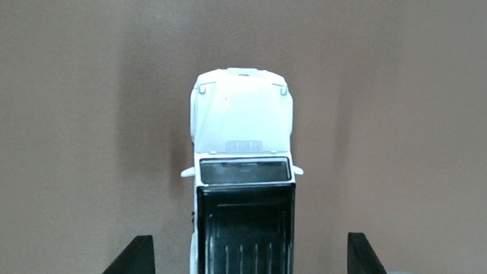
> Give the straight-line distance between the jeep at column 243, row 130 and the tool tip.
approximately 57 mm
